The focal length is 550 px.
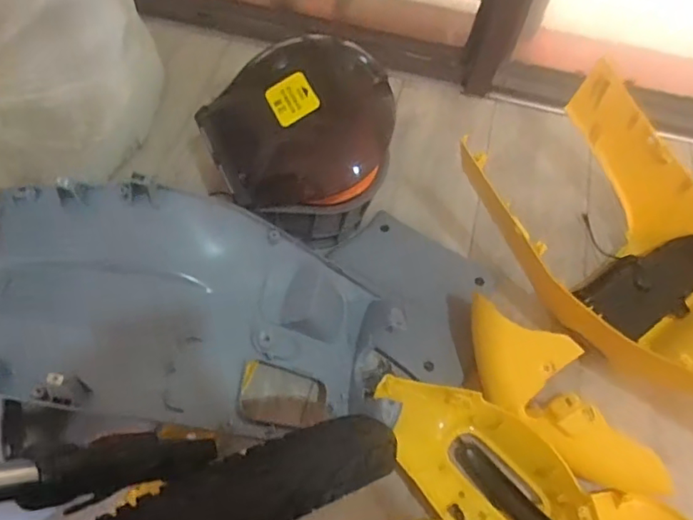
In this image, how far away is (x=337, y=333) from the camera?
82.5 centimetres

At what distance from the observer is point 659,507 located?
0.759 meters

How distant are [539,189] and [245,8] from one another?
2.577ft

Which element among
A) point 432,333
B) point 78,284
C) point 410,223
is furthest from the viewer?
point 410,223

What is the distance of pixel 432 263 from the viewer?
938 mm

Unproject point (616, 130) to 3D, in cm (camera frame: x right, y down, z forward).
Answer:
(43.3, -20.8, 91.5)

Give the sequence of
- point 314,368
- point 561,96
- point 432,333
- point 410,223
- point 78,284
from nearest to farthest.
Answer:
point 78,284 → point 314,368 → point 432,333 → point 410,223 → point 561,96

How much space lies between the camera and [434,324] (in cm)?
88.8

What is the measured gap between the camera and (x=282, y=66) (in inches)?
37.21

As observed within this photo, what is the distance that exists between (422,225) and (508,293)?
0.189 meters

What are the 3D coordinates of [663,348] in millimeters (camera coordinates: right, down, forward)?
(521, 147, 945)

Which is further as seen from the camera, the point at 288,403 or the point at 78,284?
the point at 288,403

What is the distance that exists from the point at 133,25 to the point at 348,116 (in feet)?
1.362

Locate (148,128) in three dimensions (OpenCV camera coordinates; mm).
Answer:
(-384, -256, 1046)

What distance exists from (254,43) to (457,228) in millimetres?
605

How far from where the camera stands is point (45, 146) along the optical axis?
2.901 feet

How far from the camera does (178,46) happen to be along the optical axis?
1.135 metres

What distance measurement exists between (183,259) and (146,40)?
508 millimetres

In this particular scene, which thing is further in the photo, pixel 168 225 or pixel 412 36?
pixel 412 36

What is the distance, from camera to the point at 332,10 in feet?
4.179

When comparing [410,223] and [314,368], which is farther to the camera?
[410,223]

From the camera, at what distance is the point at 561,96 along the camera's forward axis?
114.1cm

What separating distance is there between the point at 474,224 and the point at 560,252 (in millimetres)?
155
